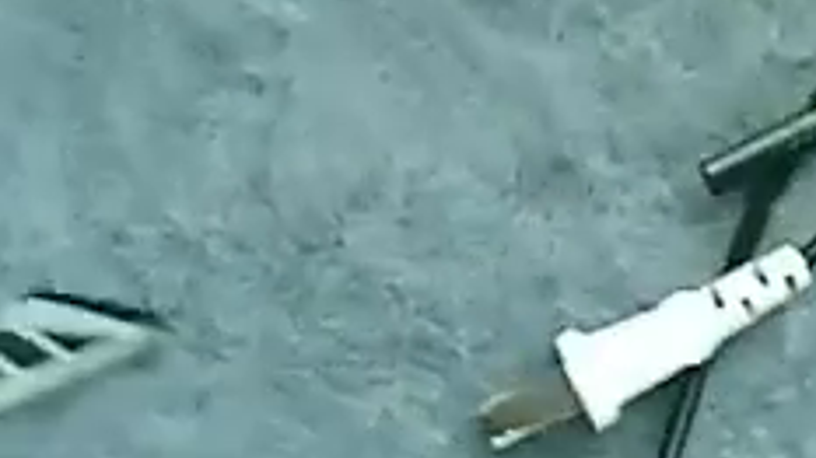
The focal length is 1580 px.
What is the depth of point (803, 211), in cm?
24.2
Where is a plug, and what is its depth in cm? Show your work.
Pixel: (607, 368)
Edges: (491, 444), (778, 250)
Size in pixels = sqrt((778 - 491)**2 + (444 - 250)**2) = 346 px
Actual size ~ 5.4 cm
Depth = focal length * actual size / size in pixels = 1580 * 5.4 / 346 = 24.7 cm
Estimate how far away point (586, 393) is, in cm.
24.1
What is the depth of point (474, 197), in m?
0.24
